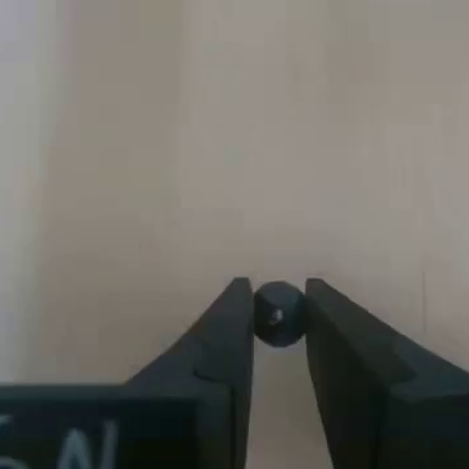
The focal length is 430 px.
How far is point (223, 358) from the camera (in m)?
0.066
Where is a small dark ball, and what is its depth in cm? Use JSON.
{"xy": [279, 298], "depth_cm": 10.1}
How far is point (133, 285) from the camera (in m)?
0.131
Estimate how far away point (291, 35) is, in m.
0.137
